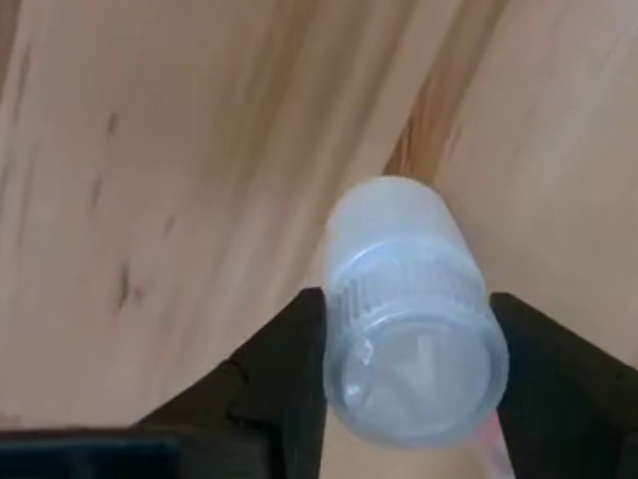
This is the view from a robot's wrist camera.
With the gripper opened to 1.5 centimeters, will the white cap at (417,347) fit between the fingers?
No

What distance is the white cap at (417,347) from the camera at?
9.3 centimeters

